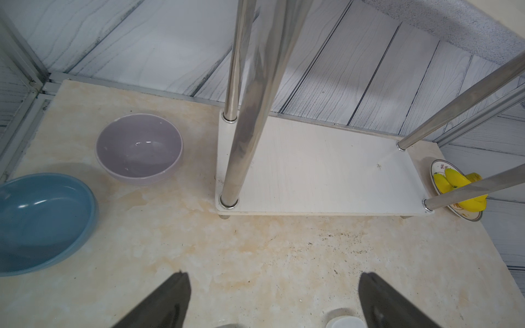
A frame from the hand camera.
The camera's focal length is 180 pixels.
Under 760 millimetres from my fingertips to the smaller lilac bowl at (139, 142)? Yes.
